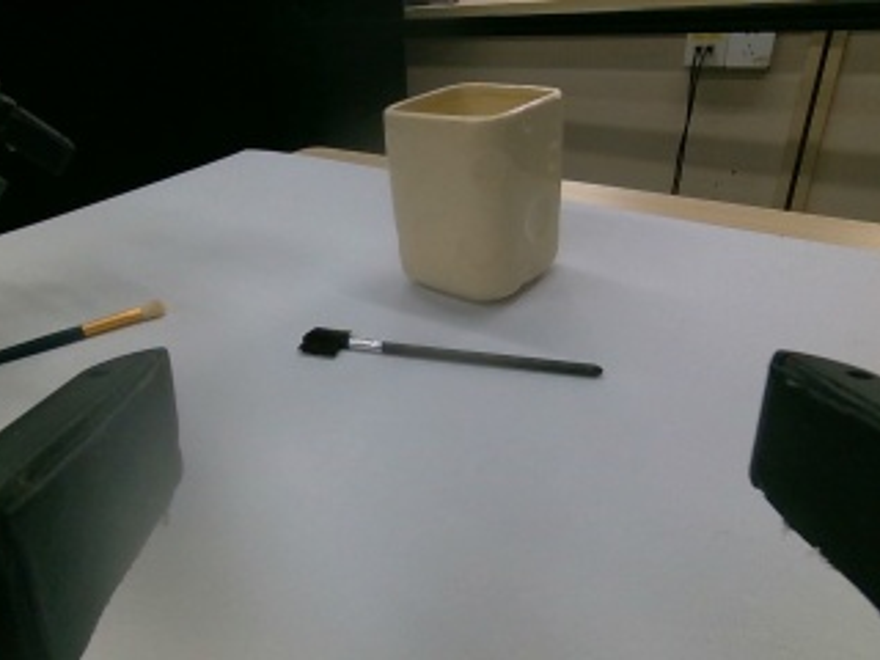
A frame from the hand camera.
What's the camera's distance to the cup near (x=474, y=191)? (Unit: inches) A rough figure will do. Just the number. 12
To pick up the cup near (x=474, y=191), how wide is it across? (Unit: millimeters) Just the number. 98
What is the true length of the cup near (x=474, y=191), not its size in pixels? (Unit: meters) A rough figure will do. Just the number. 0.14
